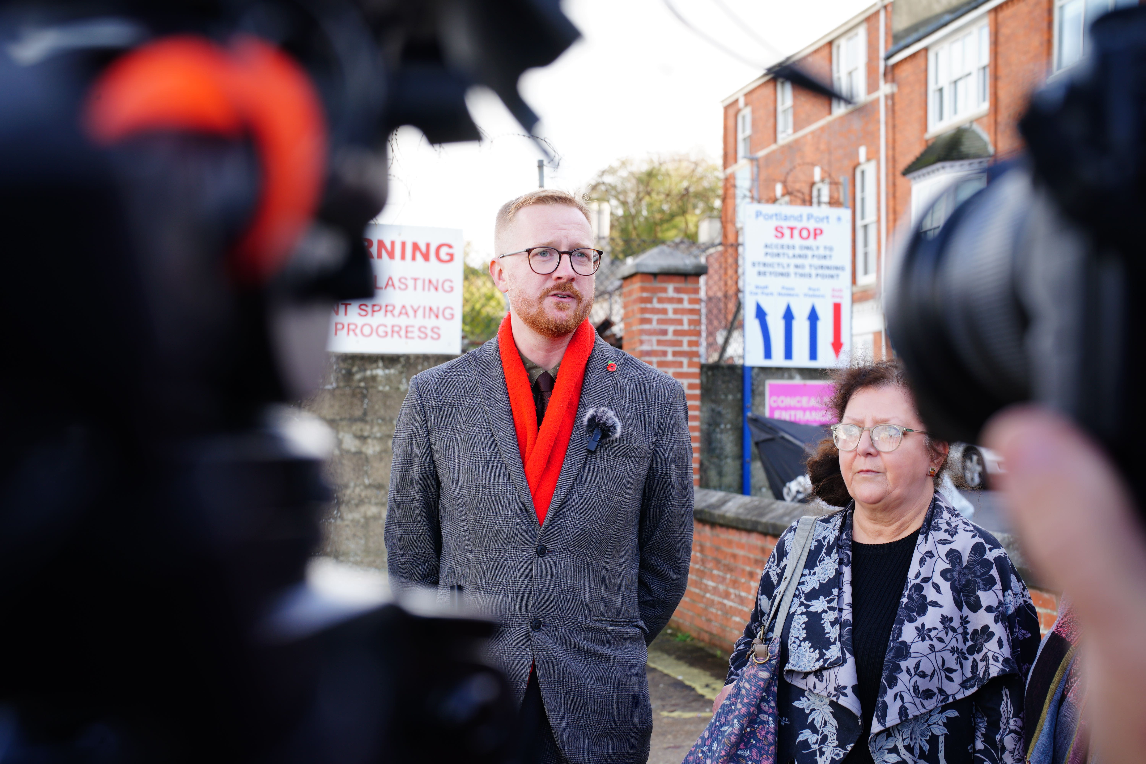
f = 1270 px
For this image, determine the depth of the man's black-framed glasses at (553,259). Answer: approx. 191.9 cm
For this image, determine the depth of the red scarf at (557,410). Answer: approx. 188.0 cm
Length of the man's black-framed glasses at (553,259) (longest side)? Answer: approx. 15.5 cm
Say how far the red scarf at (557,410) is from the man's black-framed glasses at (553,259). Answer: approx. 23.1 cm
